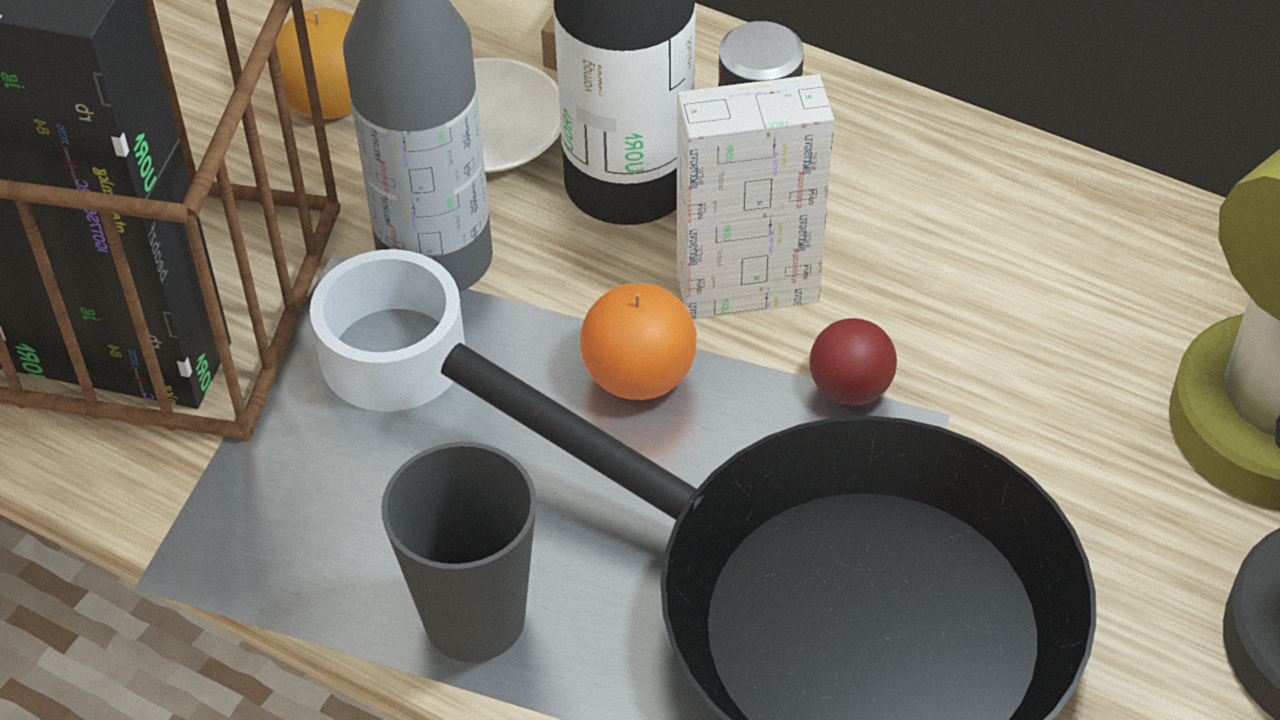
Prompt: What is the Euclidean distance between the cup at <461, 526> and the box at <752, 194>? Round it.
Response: 0.3 metres

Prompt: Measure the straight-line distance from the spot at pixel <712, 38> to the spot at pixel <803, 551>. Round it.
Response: 0.4 metres

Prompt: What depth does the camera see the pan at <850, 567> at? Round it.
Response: 1.2 metres

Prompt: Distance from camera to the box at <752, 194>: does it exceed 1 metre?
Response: Yes

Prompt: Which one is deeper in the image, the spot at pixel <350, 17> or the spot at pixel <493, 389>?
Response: The spot at pixel <350, 17>

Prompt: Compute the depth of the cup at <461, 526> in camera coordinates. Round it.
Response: 1.2 metres

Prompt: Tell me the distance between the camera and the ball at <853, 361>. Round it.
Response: 1.3 metres

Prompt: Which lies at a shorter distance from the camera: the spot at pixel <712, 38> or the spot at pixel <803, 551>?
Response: The spot at pixel <803, 551>

